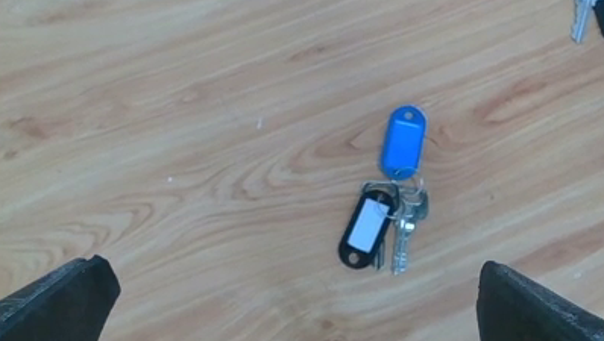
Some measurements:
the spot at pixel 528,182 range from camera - 39.3cm.
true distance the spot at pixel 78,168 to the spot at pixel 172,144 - 5.9cm.
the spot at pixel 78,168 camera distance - 40.1cm.
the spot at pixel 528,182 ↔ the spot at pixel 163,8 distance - 25.9cm.
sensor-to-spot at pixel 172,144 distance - 40.6cm.
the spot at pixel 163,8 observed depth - 43.9cm.
